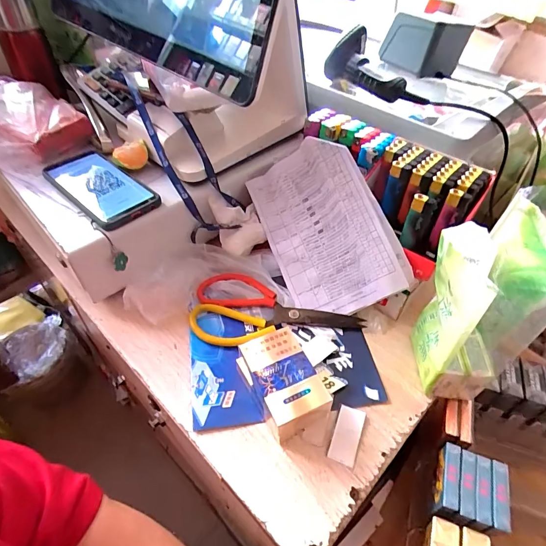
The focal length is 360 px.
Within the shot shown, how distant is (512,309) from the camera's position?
36.7 cm

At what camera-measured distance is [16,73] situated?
57.1 cm

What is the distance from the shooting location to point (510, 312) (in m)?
0.37

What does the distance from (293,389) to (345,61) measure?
1.620 ft

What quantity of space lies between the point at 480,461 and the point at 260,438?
207 millimetres

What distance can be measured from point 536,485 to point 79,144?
0.70m

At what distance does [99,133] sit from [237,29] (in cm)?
109.9

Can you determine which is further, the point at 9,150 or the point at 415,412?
the point at 9,150

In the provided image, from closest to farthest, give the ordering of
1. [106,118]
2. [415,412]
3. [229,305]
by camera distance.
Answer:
[415,412]
[229,305]
[106,118]

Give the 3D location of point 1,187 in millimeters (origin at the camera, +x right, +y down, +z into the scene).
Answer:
(-420, -132, 563)

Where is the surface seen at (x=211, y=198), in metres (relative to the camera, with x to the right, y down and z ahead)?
(-0.075, -0.092, 0.450)

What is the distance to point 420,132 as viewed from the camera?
0.47 m

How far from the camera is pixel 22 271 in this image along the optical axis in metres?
1.00

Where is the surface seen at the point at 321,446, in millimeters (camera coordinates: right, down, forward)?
(45, 162, 340)

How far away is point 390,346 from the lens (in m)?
0.41

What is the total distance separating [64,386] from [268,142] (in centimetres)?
98.4

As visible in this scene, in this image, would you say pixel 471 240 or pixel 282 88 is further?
pixel 282 88

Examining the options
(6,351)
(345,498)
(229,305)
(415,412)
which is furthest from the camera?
(6,351)

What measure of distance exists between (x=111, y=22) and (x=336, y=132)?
0.29 m

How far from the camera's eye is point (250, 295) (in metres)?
0.45

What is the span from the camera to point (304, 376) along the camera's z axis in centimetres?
33.7

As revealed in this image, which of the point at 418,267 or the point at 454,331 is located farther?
the point at 418,267

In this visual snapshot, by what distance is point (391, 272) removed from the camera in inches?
15.30
